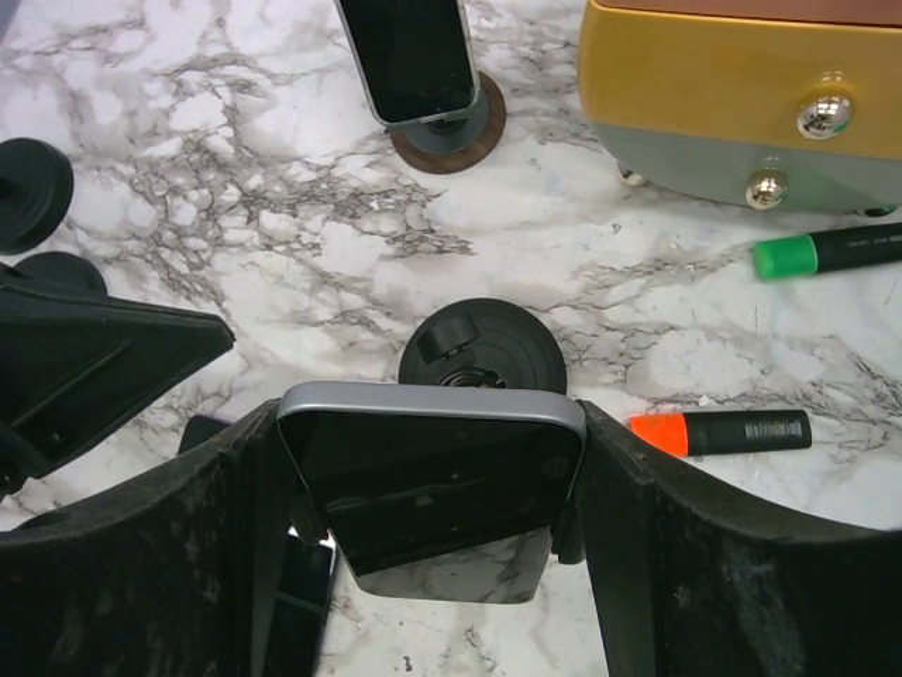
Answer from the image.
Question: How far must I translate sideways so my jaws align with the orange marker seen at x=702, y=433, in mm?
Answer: right 159 millimeters

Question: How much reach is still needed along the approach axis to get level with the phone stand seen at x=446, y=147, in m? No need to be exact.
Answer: 0.31 meters

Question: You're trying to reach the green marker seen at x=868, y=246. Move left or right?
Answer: right

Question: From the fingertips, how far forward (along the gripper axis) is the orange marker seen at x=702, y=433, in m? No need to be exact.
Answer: 0.09 meters

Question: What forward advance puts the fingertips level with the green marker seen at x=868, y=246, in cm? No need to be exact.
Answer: 19 centimeters

